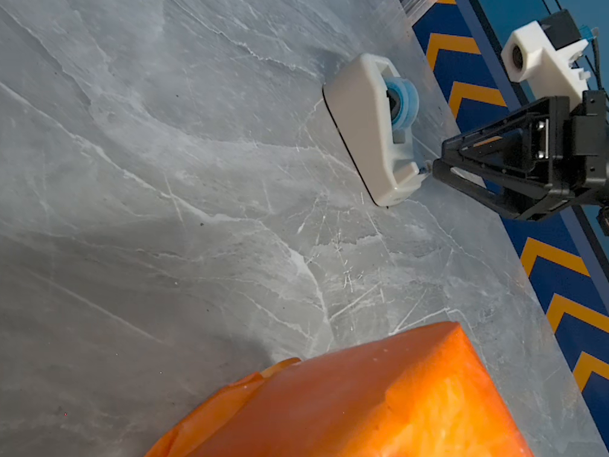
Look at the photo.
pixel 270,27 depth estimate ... 37.5 centimeters
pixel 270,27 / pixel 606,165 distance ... 28.6 centimeters
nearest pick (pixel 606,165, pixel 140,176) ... Pixel 140,176
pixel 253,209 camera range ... 27.3 centimeters
